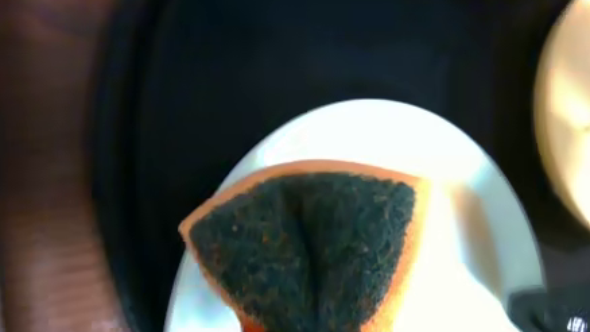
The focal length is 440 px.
The camera sees the orange sponge located at [310, 242] at a depth of 9.2 cm.
The segment joining the point at [396, 127] and the point at [263, 211] has a length of 12.2 cm.
Of the point at [420, 131] and the point at [585, 263], the more distant from the viewpoint is the point at [585, 263].
